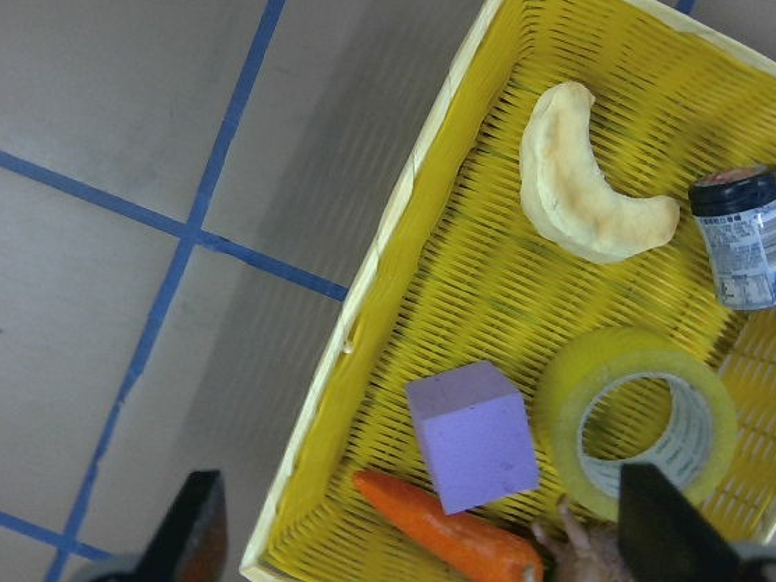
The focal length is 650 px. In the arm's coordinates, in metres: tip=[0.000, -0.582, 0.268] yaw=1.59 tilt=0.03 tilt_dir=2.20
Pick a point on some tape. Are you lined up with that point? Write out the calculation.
Tape: at (605, 359)
Spot straight below the gripper: (383, 314)
Offset right in the image ≈ 0.129 m
Offset up in the image ≈ -0.029 m
Image right, in the arm's axes = (cos(yaw), sin(yaw)) = (cos(1.59), sin(1.59)) = (-0.019, 1.000)
Image up, in the arm's axes = (-sin(yaw), cos(yaw)) = (-1.000, -0.019)
Move = offset right × image right + offset up × image up = 0.129 × (-0.019, 1.000) + (-0.029) × (-1.000, -0.019) = (0.027, 0.130) m
Target = tip + move = (0.000, -0.582) + (0.027, 0.130) = (0.027, -0.452) m
Length of the move = √(0.027² + 0.130²) = 0.133 m
Lined up (within 0.02 m)? 0.133 ≥ 0.02, so no
